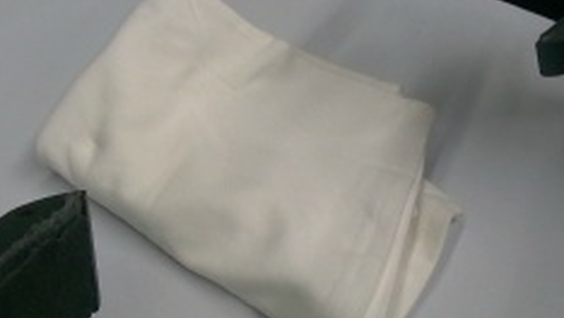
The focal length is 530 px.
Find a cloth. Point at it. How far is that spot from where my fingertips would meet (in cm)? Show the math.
Where the fingertips would meet: at (348, 210), depth ≈ 11.4 cm
Cloth: at (244, 145), depth ≈ 26.3 cm
Ahead = object depth - fingertip depth = 26.3 - 11.4 = 14.9 cm
Right of the fingertips ≈ -3.9 cm
Down from the fingertips ≈ -2.3 cm
Total distance = √(ahead² + right² + down²) = √(14.9² + (-3.9)² + (-2.3)²) = 15.6 cm
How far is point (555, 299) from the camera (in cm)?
26.8
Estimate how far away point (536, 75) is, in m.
0.398
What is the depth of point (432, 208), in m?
0.267
